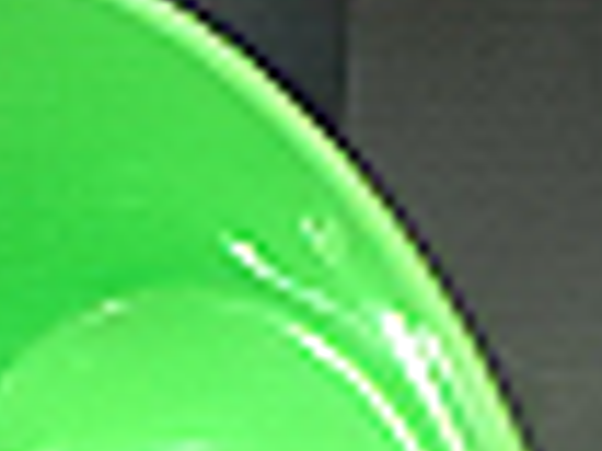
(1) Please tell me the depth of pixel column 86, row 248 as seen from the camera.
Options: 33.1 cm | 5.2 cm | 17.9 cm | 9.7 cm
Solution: 17.9 cm
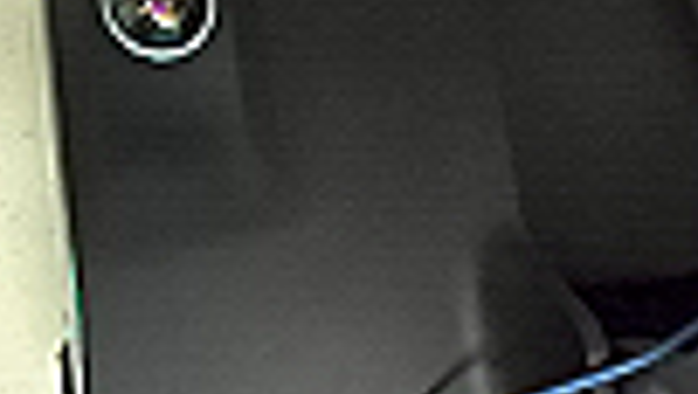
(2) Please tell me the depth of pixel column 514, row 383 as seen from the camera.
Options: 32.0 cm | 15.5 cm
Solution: 32.0 cm
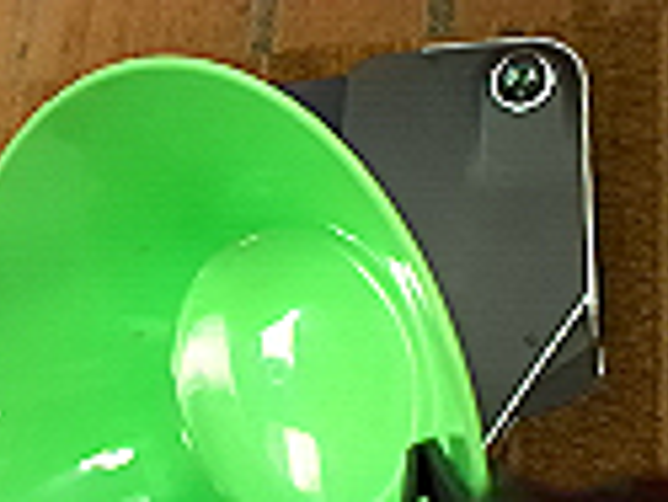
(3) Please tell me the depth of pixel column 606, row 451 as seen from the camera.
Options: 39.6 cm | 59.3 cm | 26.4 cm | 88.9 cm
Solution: 59.3 cm
